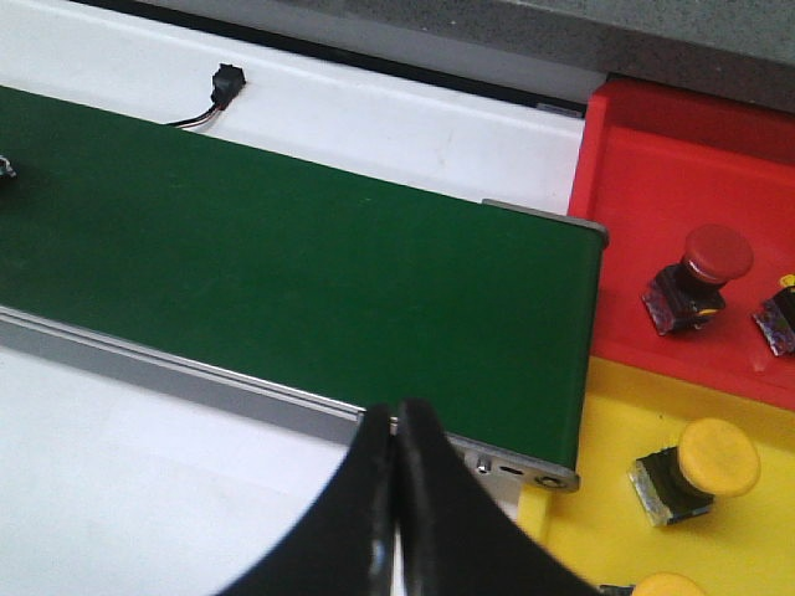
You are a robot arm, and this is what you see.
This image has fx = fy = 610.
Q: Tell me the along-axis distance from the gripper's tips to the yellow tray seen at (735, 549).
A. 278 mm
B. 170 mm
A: B
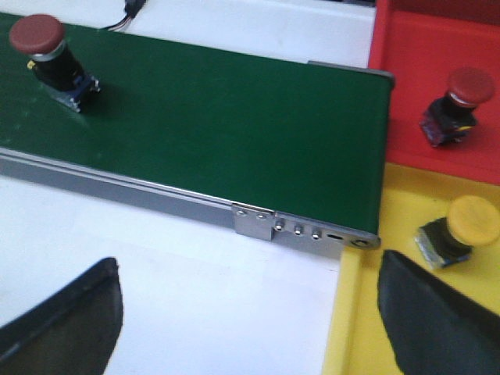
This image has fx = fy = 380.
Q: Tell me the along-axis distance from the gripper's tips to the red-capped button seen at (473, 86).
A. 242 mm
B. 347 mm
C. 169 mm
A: A
